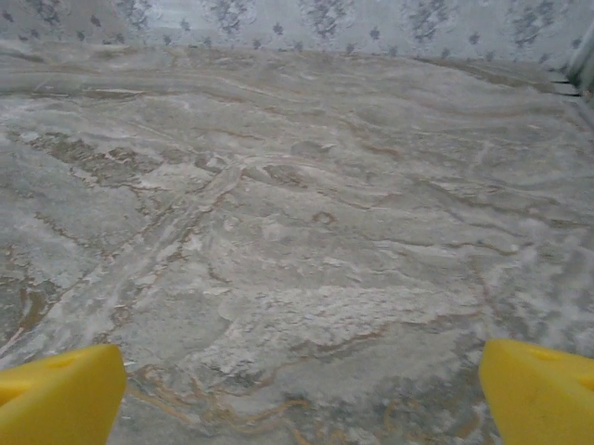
Input: Camera-to-surface at (51, 14) range? Roughly is fine.
Output: Close to 45 cm.
Input: Does the surface at (109, 361) appear deeper in the image than the surface at (185, 236)?
Output: no
Input: am i right that the surface at (561, 185) is further from camera than the surface at (254, 47)
Output: no
